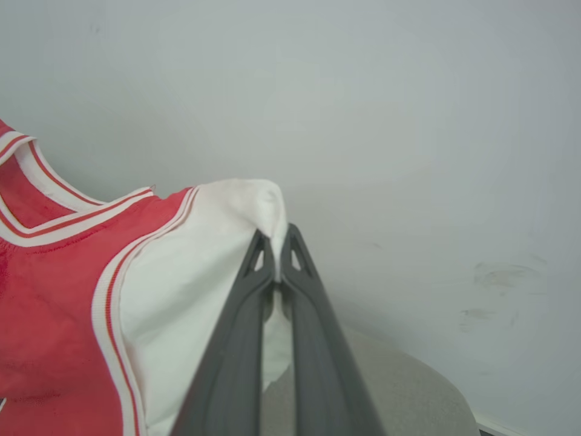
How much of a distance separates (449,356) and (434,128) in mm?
450

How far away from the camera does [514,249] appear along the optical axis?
16.73 inches

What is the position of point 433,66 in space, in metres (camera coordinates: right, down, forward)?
(0.163, -0.173, 0.338)

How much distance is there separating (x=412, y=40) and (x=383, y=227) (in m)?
0.25

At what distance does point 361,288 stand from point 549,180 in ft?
1.04

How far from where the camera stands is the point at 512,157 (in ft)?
1.19

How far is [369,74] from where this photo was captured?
0.36m

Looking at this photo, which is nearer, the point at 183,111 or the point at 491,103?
the point at 491,103

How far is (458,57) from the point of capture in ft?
1.07

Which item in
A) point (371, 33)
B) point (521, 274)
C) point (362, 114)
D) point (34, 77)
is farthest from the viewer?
point (34, 77)

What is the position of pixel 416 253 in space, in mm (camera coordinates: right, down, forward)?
(200, 56, 477)

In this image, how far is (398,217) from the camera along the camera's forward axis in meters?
0.45

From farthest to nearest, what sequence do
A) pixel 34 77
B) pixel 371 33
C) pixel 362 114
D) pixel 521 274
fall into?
1. pixel 34 77
2. pixel 521 274
3. pixel 362 114
4. pixel 371 33

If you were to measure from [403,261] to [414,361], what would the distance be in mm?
150

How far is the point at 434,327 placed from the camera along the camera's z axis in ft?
1.80

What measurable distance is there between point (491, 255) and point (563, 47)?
27.0cm

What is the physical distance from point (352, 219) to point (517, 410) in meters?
0.56

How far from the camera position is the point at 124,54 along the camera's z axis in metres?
0.43

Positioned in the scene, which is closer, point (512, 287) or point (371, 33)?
point (371, 33)

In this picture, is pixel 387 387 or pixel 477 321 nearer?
pixel 387 387

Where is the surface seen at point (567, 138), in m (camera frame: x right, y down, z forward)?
(0.316, -0.091, 0.337)

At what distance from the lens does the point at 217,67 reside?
40.7 cm

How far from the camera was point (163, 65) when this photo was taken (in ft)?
1.40
